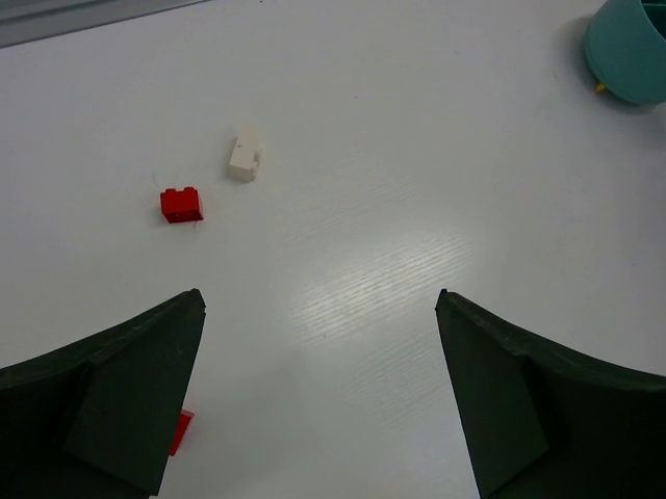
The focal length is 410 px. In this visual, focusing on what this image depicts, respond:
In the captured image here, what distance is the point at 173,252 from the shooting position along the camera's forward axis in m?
0.371

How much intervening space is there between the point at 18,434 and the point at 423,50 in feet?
1.682

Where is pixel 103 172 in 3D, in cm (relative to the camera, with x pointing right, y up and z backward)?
(-21.7, 7.3, -37.6)

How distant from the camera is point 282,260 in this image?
0.388m

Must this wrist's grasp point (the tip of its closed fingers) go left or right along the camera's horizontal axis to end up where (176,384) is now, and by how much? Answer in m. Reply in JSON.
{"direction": "left", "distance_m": 0.042}

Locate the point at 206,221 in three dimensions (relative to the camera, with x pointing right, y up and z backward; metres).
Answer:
(-0.123, 0.026, -0.383)

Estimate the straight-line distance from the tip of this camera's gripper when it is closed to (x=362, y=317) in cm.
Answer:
24.6

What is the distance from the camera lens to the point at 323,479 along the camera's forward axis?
0.349m

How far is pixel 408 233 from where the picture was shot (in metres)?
0.418

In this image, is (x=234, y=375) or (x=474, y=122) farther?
(x=474, y=122)

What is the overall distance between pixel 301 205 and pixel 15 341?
26.8 centimetres

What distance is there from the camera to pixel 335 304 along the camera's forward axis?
387mm

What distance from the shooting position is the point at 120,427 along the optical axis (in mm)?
93

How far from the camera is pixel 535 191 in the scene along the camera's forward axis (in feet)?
1.505

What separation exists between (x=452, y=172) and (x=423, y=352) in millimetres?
197

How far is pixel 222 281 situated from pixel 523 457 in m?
0.325

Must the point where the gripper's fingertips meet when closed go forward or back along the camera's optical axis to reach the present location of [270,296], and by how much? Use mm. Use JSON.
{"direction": "forward", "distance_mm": 229}

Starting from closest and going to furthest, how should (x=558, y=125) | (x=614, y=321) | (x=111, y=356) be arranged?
(x=111, y=356) < (x=614, y=321) < (x=558, y=125)

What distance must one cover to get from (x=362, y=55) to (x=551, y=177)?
10.12 inches

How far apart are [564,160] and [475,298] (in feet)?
0.690

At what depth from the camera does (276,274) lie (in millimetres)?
384

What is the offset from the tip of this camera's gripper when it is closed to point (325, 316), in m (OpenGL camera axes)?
(-0.004, -0.044, -0.234)

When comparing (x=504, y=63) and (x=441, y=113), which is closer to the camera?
(x=441, y=113)

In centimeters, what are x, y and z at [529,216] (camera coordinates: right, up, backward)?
(21.3, 3.7, -44.9)

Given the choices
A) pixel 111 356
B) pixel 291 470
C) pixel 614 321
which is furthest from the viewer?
pixel 614 321

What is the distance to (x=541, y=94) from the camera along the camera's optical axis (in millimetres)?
494

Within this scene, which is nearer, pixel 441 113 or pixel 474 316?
pixel 474 316
